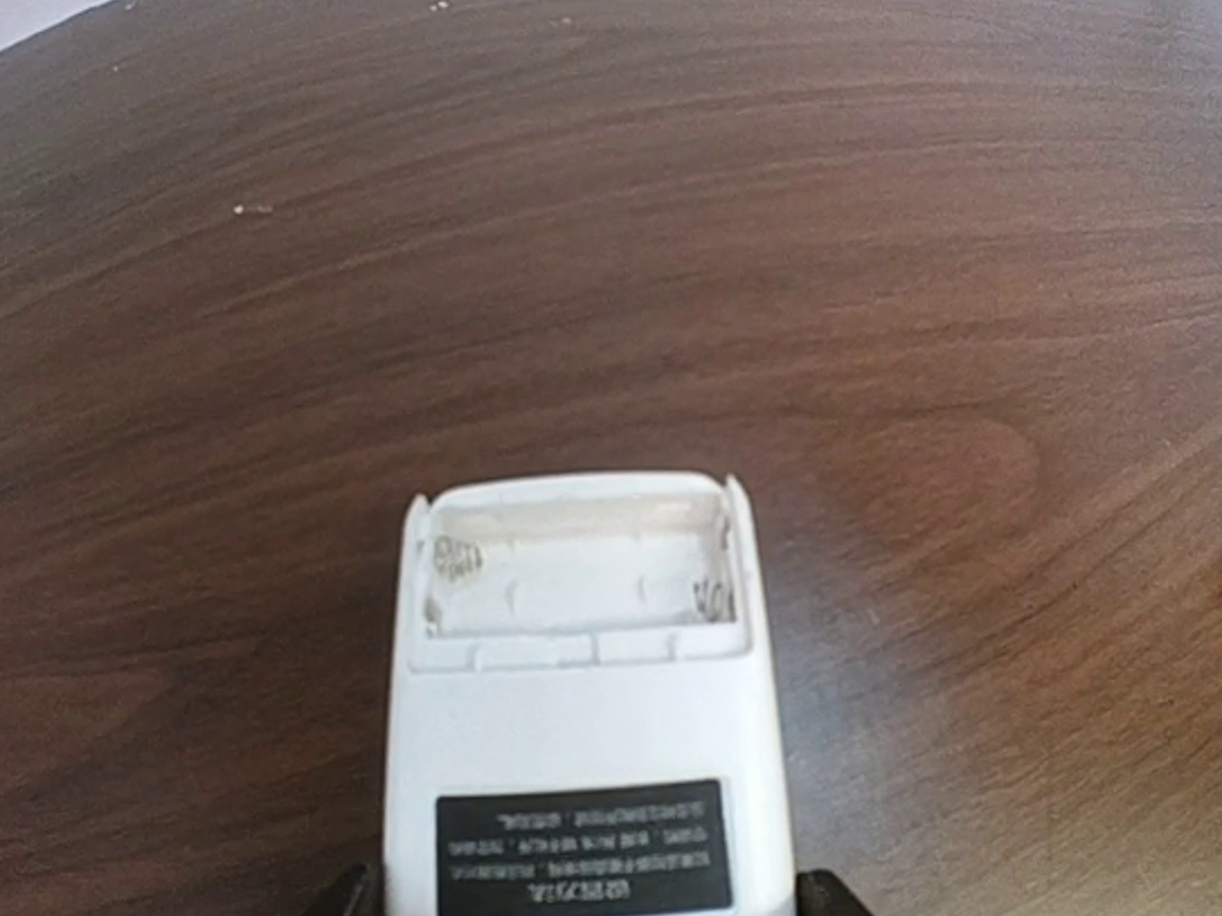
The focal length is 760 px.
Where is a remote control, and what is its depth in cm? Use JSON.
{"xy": [588, 788], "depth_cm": 9.1}
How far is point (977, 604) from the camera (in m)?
0.13
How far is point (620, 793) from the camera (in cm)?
9.1
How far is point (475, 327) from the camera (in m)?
0.17
